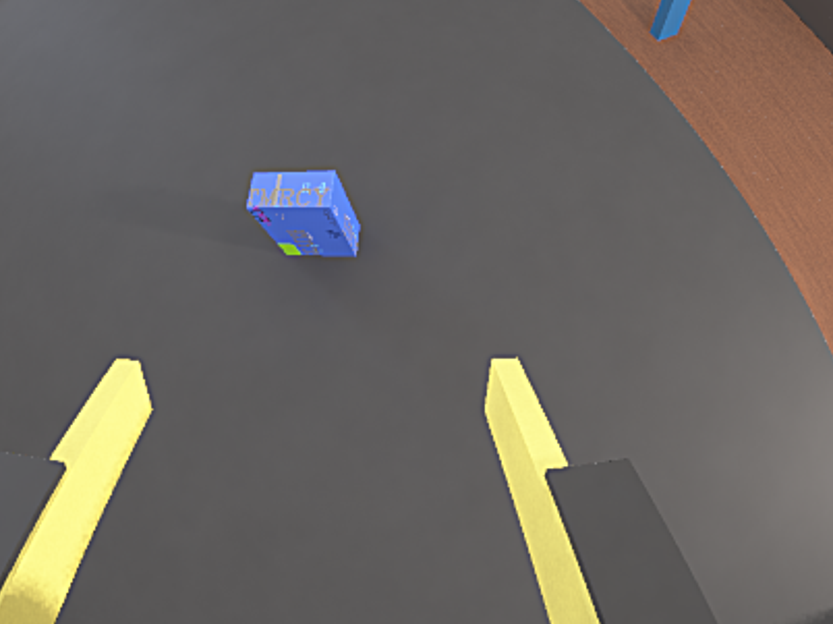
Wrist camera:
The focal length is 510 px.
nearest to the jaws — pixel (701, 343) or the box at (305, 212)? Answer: the box at (305, 212)
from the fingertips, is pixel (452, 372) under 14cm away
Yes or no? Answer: no
